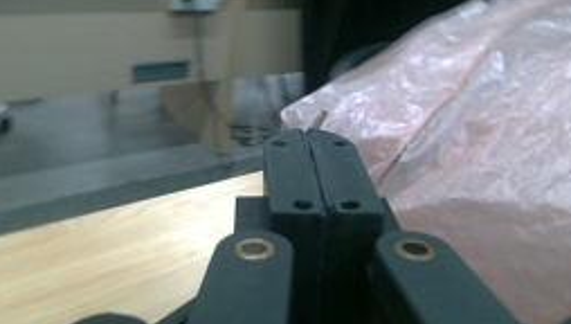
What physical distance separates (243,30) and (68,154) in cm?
81.7

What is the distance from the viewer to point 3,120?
191.4cm

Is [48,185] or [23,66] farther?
[48,185]

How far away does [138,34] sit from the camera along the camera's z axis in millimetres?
1537

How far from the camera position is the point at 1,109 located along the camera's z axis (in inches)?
73.51

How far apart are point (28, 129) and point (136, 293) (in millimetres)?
1781

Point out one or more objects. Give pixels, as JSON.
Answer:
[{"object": "crinkled bag", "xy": [565, 154]}]

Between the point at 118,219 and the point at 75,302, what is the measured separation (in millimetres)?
126

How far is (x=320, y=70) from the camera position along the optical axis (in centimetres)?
168.6

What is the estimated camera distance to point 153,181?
1.741 metres

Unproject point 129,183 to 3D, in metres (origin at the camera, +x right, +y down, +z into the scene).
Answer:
(-0.557, 0.076, 1.703)

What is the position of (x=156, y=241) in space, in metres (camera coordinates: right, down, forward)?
(-0.133, 0.082, 0.497)

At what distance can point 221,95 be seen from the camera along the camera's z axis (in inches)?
73.03

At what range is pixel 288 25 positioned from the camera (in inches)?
74.48

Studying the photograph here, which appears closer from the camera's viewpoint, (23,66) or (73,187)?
(23,66)

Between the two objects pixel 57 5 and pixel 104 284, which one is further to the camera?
pixel 57 5

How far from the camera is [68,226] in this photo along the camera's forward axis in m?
0.496

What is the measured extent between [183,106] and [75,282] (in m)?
1.768
